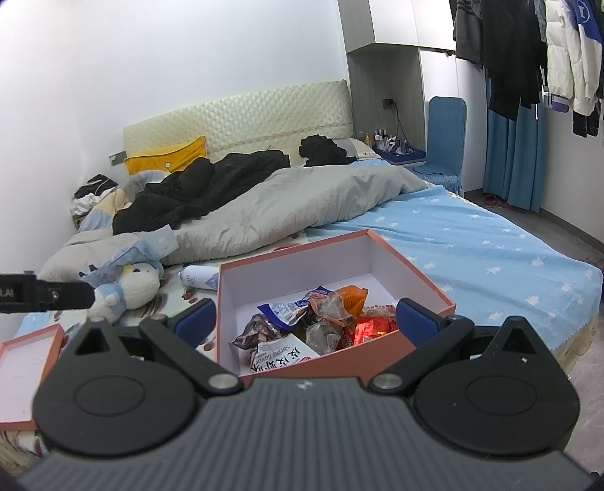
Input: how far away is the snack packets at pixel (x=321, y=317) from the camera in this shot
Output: 49.0 cm
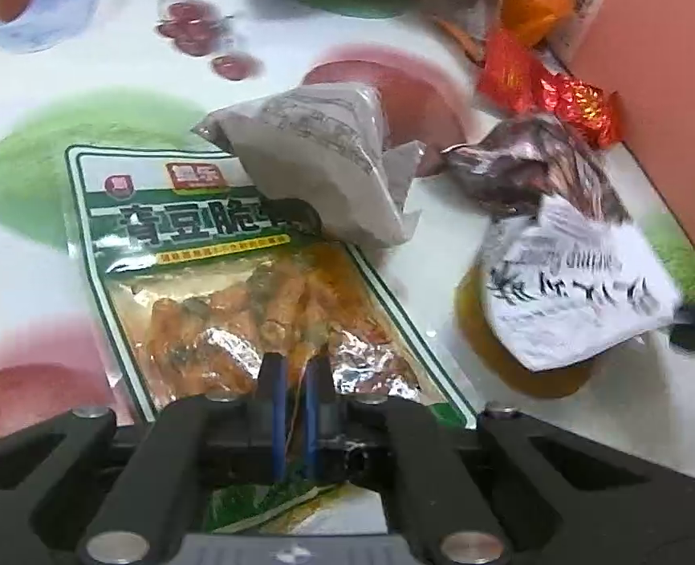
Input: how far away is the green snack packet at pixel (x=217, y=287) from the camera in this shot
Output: 19.4 cm
